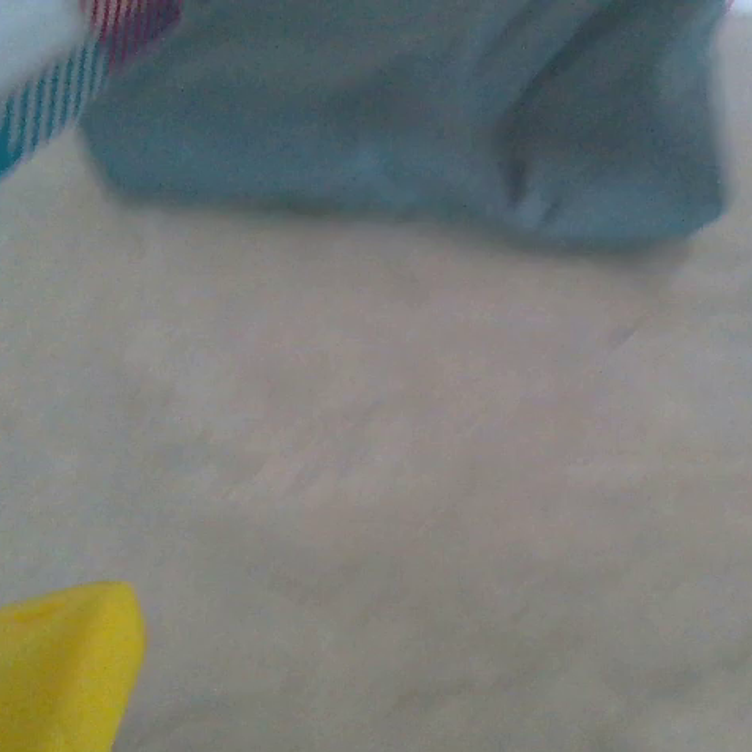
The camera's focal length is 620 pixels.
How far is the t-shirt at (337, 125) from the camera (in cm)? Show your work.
Real span ~ 22.9 cm
Opposite edges: (81, 125), (718, 125)
Span in the image = 718 - 81 = 637 px
Distance from the camera = focal length * real span / span in the image = 620 * 22.9 / 637 = 22.3 cm
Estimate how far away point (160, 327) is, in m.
0.205
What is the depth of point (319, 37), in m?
0.244
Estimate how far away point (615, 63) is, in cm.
23.2
